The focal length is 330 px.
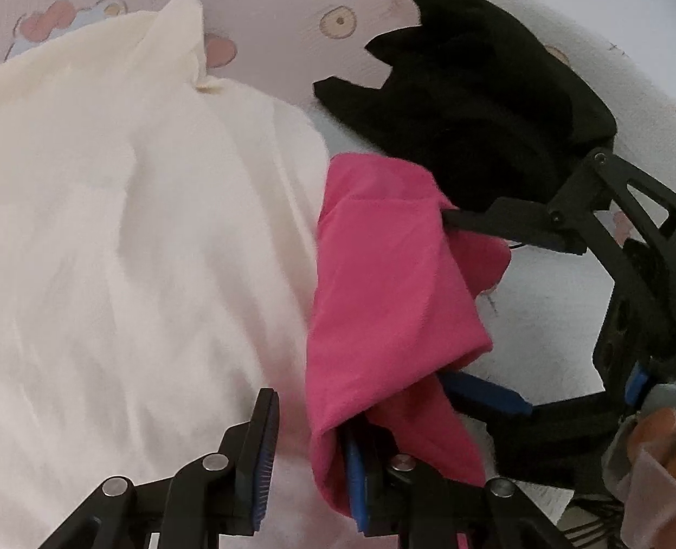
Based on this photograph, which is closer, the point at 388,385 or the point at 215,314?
the point at 388,385

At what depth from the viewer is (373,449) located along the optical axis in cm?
8.6

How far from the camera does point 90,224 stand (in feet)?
0.55

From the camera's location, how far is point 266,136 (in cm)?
25.1

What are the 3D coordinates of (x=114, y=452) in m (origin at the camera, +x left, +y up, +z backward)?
(0.100, -0.079, -0.109)

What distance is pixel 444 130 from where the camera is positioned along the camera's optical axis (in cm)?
26.5

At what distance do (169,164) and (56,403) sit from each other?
17.8 cm

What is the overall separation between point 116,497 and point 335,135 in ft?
1.02

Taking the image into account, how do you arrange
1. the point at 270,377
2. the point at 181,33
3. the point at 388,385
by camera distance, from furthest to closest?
the point at 181,33, the point at 270,377, the point at 388,385

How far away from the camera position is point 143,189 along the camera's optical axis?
0.19 metres

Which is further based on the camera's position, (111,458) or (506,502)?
(111,458)

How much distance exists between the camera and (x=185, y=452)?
118 mm

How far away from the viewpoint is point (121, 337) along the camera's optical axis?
0.459ft

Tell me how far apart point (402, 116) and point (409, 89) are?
0.03 meters

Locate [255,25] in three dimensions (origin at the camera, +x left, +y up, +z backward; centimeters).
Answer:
(9.5, 32.4, -33.2)

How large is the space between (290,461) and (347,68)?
1.515ft

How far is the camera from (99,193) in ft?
0.59

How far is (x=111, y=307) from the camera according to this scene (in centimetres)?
14.6

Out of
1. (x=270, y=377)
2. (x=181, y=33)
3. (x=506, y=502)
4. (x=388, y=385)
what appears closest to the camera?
(x=506, y=502)

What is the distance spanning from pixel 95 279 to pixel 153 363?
6.6cm

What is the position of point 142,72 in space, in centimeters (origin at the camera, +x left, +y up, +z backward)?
(19.2, 21.5, -25.2)

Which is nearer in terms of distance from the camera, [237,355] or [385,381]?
[385,381]

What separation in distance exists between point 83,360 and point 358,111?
0.31 metres
